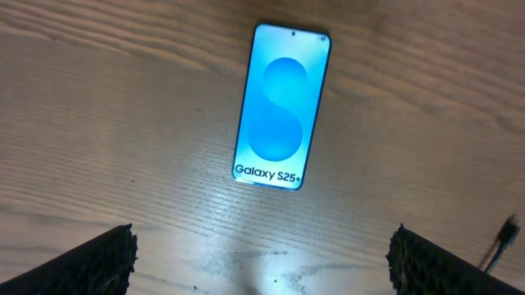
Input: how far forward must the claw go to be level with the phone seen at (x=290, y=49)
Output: 7.8 inches
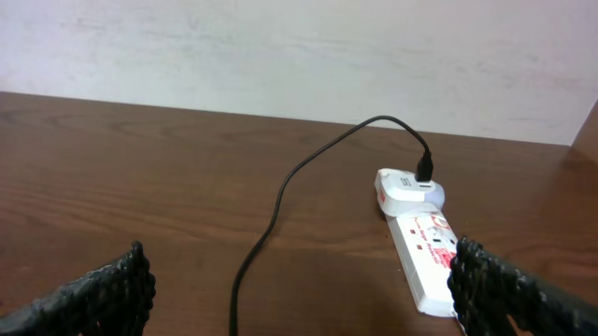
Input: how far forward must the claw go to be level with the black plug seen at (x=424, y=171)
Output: 9.4 inches
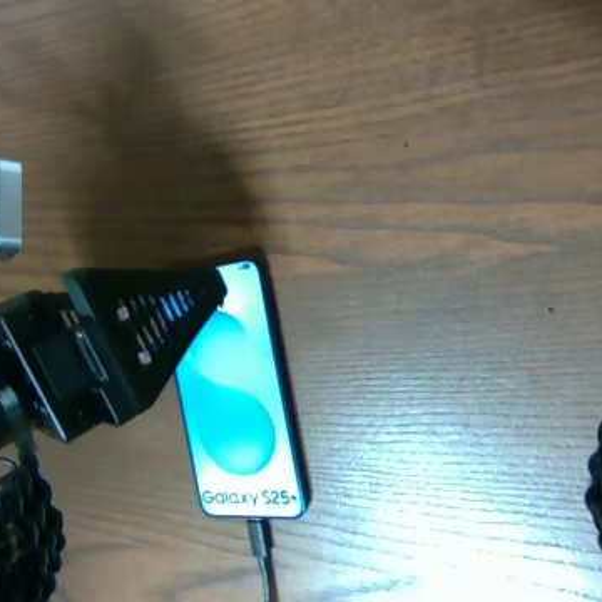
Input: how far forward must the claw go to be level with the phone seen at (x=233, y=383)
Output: 8.1 inches
